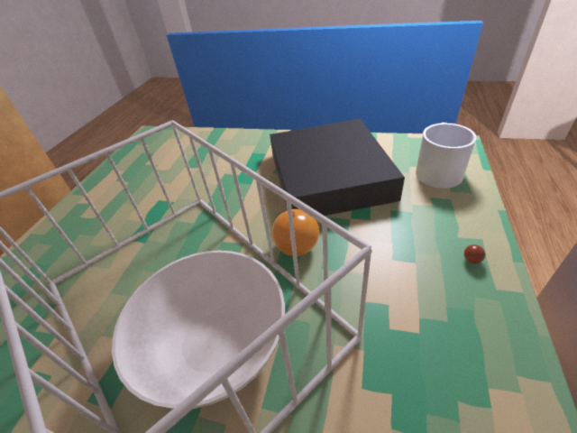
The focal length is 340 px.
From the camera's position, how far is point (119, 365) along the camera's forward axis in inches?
12.57

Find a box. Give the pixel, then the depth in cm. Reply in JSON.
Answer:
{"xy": [335, 168], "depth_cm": 54.0}

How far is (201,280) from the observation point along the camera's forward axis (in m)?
0.42

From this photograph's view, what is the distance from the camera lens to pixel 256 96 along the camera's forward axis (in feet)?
3.19

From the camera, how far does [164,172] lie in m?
0.66

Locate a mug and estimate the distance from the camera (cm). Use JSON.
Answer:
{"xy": [444, 160], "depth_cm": 52.0}

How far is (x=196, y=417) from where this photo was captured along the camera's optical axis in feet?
1.09

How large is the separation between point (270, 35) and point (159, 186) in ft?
1.64

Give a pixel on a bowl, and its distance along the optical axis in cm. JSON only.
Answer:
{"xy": [196, 327], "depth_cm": 40.3}

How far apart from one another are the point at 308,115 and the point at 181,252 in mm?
630

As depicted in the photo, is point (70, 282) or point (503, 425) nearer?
point (503, 425)

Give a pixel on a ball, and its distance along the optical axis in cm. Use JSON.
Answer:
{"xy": [474, 253], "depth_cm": 42.4}

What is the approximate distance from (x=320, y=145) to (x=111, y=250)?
0.38 m

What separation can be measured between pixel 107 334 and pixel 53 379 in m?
0.07

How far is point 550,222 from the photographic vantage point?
5.317 feet

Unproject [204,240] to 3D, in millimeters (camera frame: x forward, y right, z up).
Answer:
(515, -129, -37)

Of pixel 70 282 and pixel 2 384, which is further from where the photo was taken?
pixel 70 282

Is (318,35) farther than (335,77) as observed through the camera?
No

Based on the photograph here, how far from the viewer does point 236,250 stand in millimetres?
494

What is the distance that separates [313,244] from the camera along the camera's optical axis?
452 millimetres

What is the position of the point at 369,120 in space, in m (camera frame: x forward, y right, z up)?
(0.948, 0.228, 0.271)
